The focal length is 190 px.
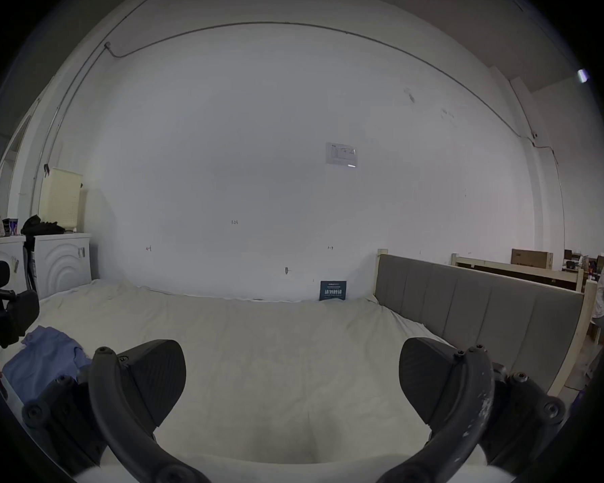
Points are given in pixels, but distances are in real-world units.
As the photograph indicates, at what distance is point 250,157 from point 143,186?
0.830 m

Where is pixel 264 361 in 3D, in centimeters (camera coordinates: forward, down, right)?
(49.8, 36.3, -11.3)

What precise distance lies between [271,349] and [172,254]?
37.71 inches

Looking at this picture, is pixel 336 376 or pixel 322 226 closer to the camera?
pixel 336 376

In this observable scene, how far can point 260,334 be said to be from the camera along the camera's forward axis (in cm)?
66.3

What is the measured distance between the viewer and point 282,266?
118.9cm

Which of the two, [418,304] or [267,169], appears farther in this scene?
[267,169]

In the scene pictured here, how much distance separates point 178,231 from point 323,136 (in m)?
1.176

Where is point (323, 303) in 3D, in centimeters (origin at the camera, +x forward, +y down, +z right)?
(109.2, 36.6, 13.1)

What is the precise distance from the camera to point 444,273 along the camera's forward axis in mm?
607

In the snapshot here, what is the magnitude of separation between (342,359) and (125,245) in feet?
5.156

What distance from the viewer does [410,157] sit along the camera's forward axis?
51.30 inches

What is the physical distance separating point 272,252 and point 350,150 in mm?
881

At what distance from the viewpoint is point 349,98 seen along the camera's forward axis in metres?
1.224

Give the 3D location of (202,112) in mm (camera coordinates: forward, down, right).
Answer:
(1074, -954, -712)

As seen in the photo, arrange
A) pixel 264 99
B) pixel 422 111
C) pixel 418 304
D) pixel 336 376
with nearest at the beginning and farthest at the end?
pixel 336 376
pixel 418 304
pixel 264 99
pixel 422 111

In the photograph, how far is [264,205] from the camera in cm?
116.6

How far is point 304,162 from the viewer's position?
3.914 feet

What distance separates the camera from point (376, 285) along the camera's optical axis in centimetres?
114.5

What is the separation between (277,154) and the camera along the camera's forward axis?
1167 mm

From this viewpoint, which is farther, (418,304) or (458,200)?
(458,200)

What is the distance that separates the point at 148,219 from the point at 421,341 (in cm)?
150.7

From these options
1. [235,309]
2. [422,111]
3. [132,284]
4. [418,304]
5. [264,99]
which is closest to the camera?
[418,304]
